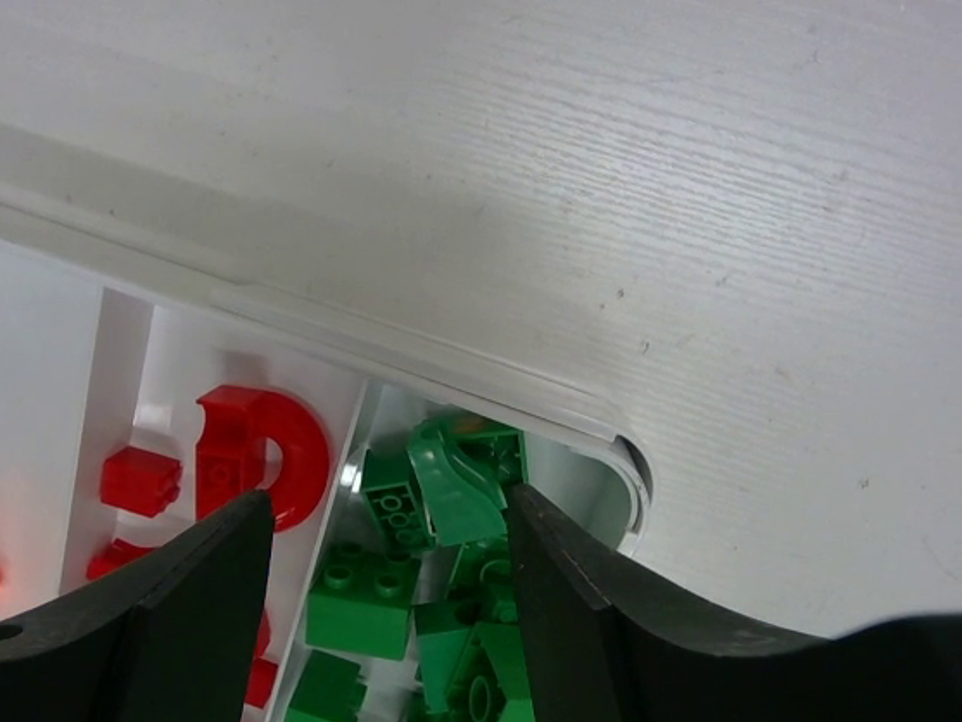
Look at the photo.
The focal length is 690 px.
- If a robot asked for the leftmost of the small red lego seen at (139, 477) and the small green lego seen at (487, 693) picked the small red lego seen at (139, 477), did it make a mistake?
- No.
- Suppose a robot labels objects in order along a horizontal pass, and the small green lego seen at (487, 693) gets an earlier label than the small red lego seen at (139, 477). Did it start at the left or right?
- Right.
